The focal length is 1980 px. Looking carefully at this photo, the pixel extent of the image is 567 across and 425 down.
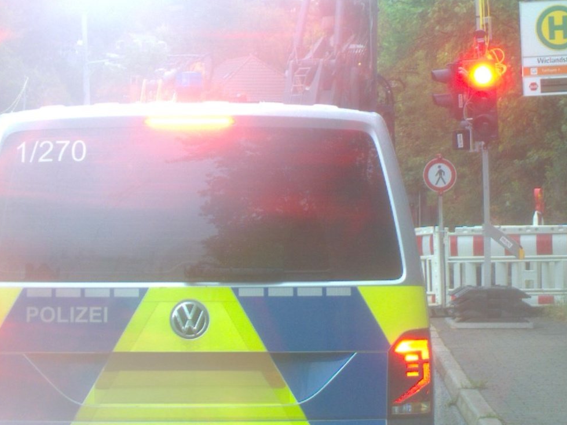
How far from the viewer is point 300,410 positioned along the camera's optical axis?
6992mm

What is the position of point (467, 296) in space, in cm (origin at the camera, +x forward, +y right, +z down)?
(2273, 210, 95)

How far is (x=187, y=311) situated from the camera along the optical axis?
22.8 feet

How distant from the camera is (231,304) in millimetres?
6965

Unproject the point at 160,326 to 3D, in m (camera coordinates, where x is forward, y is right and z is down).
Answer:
(6.98, -0.43, 0.40)

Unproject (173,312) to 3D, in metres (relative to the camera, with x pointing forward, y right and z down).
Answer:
(6.96, -0.39, 0.35)

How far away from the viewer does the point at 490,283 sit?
80.4 ft

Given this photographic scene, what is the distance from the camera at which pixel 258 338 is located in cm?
698

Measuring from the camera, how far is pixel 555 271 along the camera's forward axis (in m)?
24.2

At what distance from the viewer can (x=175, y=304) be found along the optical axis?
274 inches

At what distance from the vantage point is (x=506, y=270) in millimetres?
22698

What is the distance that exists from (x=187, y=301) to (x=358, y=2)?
50723 millimetres

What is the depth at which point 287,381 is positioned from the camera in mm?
7001
